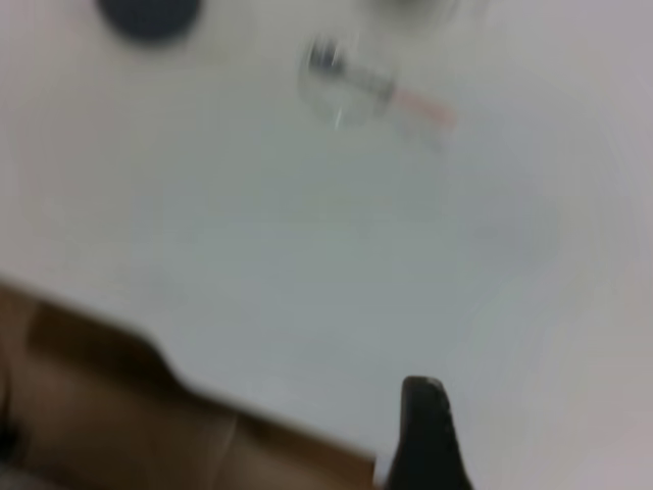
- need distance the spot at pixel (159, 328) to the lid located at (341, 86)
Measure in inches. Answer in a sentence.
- The distance is about 10.0 in.
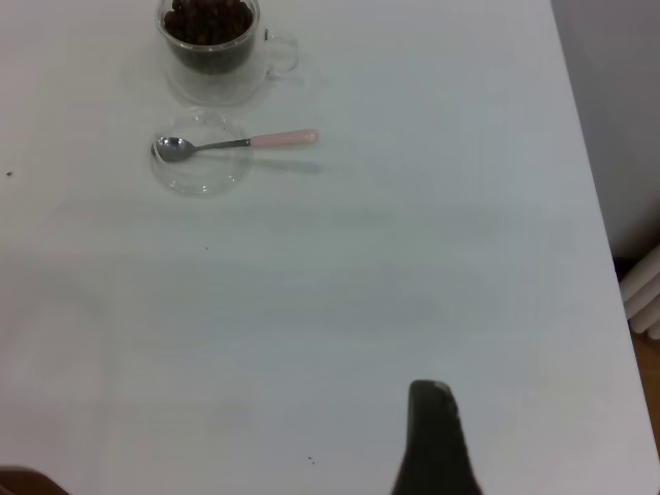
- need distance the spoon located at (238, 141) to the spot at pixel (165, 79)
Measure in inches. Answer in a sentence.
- The distance is about 3.8 in.
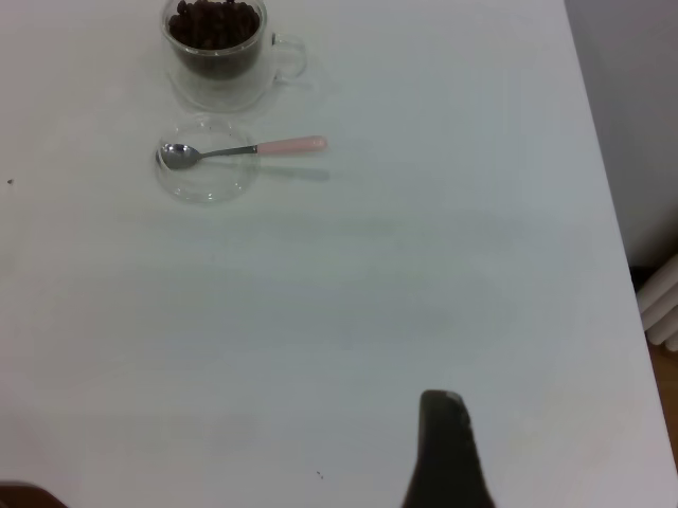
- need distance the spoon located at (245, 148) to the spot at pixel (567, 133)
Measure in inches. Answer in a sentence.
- The distance is about 11.3 in.
